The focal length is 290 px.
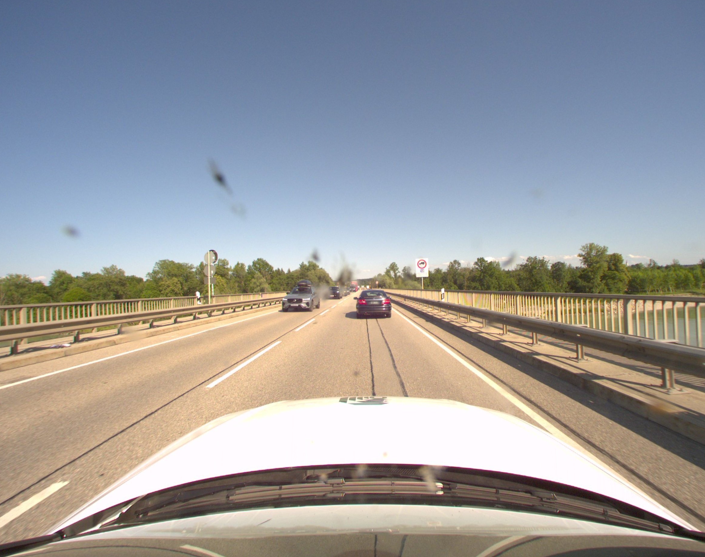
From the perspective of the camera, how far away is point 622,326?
210 inches

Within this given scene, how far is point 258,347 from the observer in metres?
7.63

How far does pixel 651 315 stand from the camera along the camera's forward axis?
15.6 ft

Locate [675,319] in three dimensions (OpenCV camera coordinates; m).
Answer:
(5.05, 0.63, 4.44)

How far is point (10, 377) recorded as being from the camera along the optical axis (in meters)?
5.32

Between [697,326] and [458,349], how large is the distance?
12.7 feet

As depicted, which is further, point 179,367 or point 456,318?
point 456,318

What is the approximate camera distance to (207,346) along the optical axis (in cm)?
797

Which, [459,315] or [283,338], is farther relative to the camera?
[459,315]

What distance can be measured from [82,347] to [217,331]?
3.97m

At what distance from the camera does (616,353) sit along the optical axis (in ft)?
12.4

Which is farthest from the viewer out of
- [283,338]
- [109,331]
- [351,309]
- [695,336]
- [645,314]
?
[351,309]

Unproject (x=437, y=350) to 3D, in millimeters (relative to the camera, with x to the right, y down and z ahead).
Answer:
(1990, 1681, 6780)

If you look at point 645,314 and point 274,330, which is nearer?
point 645,314

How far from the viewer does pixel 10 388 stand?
473cm

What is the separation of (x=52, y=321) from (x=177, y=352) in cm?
416

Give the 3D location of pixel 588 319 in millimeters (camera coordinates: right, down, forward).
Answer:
(5119, 872, 6200)

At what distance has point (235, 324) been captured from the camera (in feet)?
41.4

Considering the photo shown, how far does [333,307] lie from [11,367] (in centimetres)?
1840

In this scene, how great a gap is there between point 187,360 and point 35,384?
2.21 metres

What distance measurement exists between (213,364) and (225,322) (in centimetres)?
829

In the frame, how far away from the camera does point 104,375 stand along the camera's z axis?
5386 millimetres

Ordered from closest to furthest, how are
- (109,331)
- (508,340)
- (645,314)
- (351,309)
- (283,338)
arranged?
(645,314)
(508,340)
(283,338)
(109,331)
(351,309)
